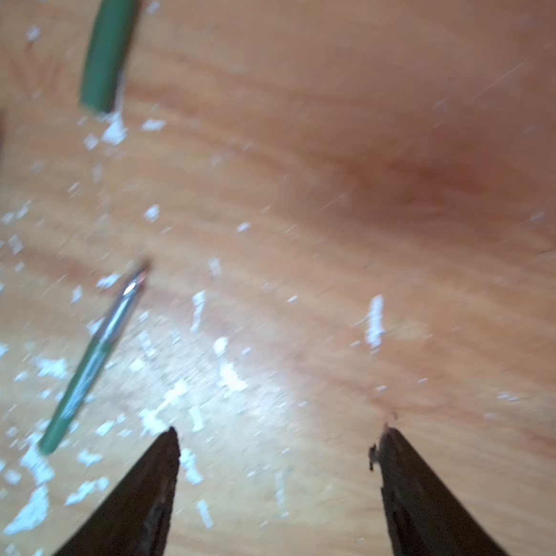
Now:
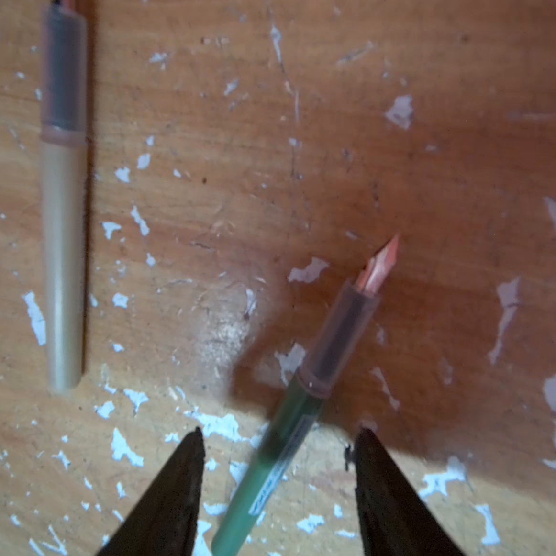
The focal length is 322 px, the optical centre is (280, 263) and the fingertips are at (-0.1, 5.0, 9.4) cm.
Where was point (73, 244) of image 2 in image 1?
out of view
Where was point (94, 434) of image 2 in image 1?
out of view
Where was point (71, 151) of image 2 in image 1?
out of view
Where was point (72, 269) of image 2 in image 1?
out of view
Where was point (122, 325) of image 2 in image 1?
out of view
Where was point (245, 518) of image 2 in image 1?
[60, 423]
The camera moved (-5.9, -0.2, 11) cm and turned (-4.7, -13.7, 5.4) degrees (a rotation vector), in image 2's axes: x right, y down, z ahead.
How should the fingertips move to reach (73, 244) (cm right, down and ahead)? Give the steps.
In image 1: out of view, so can't triangulate
Estimated depth: about 10.1 cm
Right of the camera = (x - centre x) * depth / focal length = (73 - 280) * 10.1 / 322 = -6.5 cm
Down from the camera = (y - centre y) * depth / focal length = (244 - 263) * 10.1 / 322 = -0.6 cm
From the fingertips = (right, down, depth) - fingertips = (-6.5, -0.6, 10.1) - (-0.1, 5.0, 9.4) = (-6.4, -5.6, 0.7) cm
Would the fingertips close on that exact spot? no
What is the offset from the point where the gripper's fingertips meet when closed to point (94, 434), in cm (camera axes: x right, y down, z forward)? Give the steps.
In image 1: out of view, so can't triangulate
Estimated depth: about 12.8 cm
Right of the camera: about -7.4 cm
Down from the camera: about 6.4 cm
From the fingertips = (right, down, depth) - fingertips = (-7.4, 6.4, 12.8) - (-0.1, 5.0, 9.4) = (-7.3, 1.4, 3.4) cm
Would the fingertips close on that exact spot? no
